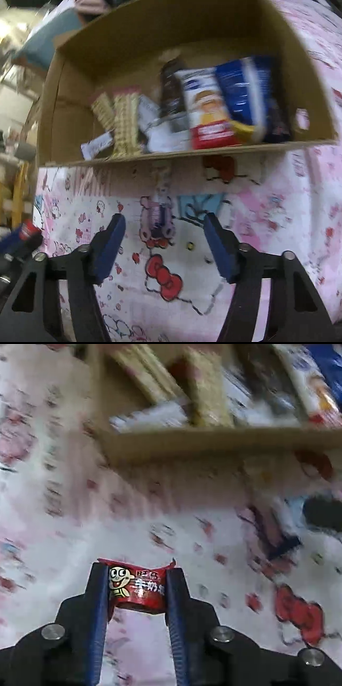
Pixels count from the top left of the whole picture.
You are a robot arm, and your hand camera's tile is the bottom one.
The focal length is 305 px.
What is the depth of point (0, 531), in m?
0.217
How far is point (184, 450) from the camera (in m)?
0.211
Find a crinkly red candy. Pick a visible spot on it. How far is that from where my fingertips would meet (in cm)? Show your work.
Where the fingertips would meet: at (135, 578), depth ≈ 13.1 cm
Crinkly red candy: at (137, 587), depth ≈ 11.5 cm
Forward = object depth - fingertip depth = 11.5 - 13.1 = -1.6 cm
Right of the fingertips ≈ 0.1 cm
Down from the fingertips ≈ 0.0 cm
Distance = √(forward² + right² + down²) = √((-1.6)² + 0.1² + 0.0²) = 1.6 cm
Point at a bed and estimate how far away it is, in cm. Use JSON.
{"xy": [16, 488], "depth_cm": 23.0}
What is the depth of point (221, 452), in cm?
23.2
